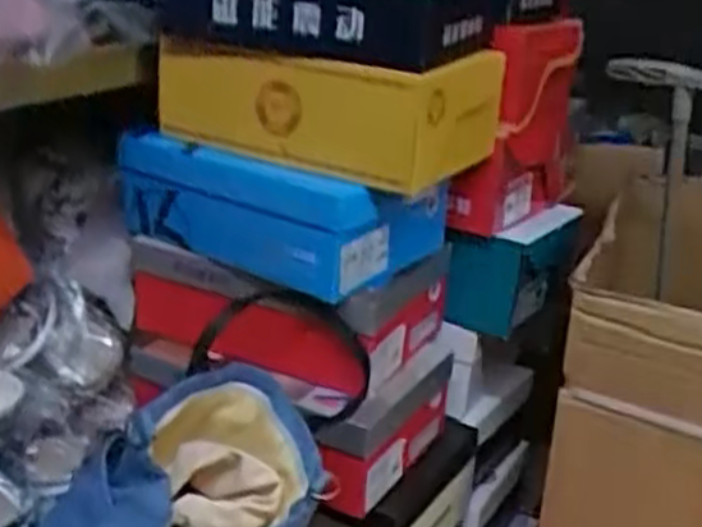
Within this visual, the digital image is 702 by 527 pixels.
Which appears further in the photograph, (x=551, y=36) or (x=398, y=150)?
(x=551, y=36)

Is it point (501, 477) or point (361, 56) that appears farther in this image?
point (501, 477)

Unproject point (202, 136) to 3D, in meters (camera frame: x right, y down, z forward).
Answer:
(-0.162, -0.139, 1.036)

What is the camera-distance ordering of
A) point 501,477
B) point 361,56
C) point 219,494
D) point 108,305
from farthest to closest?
1. point 501,477
2. point 108,305
3. point 361,56
4. point 219,494

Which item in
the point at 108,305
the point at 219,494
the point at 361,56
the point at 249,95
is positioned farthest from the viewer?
the point at 108,305

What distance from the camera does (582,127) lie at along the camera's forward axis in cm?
165.4

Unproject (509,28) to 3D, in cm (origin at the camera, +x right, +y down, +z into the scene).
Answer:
(17.2, -25.4, 102.4)

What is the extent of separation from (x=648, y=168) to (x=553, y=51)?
0.417 meters

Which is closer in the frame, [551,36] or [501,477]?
[551,36]

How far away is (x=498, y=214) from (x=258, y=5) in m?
0.370

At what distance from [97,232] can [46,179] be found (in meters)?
0.102

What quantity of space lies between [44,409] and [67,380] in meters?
0.049

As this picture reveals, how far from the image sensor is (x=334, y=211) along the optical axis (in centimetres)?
92.9

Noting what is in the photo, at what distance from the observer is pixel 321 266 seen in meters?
0.963

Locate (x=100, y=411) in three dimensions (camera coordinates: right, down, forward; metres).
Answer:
(-0.290, 0.171, 1.097)

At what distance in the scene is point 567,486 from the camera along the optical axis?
1.027m

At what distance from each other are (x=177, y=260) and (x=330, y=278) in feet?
0.729

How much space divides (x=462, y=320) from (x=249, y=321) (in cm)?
27.1

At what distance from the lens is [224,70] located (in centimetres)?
101.5

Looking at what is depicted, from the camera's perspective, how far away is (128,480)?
786 mm

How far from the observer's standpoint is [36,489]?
100.8 cm

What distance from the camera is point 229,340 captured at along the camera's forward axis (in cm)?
104.8

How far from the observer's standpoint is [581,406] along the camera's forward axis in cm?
97.4
